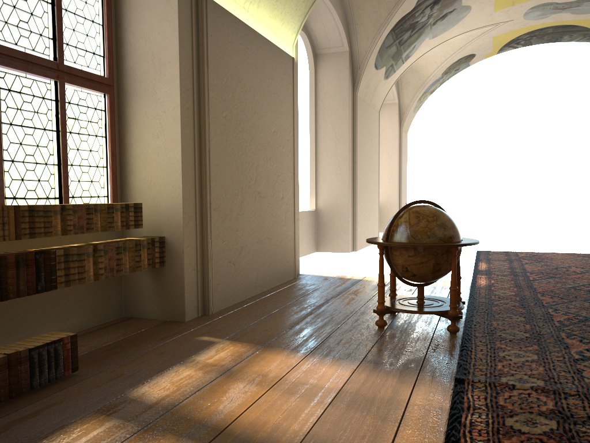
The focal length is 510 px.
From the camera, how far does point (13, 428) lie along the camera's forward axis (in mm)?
3334

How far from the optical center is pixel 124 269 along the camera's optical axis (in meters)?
5.50

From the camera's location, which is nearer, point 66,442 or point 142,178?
point 66,442

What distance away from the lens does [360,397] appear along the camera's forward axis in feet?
12.5

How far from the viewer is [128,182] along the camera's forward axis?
6.32 m

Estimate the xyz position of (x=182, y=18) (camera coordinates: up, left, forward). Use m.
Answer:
(2.51, 1.32, 6.00)

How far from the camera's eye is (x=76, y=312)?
18.8 feet

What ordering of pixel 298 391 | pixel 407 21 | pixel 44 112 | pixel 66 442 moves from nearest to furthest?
pixel 66 442 < pixel 298 391 < pixel 44 112 < pixel 407 21

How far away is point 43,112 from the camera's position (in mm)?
5235

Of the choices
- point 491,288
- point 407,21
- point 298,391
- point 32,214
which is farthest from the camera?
point 407,21

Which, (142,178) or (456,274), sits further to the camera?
(142,178)

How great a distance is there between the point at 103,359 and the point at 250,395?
5.58 feet

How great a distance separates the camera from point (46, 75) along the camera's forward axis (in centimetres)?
519

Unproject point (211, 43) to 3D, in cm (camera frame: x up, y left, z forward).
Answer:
(237, 106, 645)

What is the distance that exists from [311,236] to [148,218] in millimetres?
7495

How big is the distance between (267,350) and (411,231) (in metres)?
2.02

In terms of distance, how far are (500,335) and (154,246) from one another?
13.0 feet

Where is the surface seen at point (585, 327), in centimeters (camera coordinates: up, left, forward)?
(-105, -321, 564)

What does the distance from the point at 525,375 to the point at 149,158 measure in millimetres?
4641

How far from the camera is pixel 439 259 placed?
18.2 ft

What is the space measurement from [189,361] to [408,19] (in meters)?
11.7

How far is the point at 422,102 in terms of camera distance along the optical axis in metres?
21.7

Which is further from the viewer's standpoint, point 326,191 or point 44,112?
point 326,191
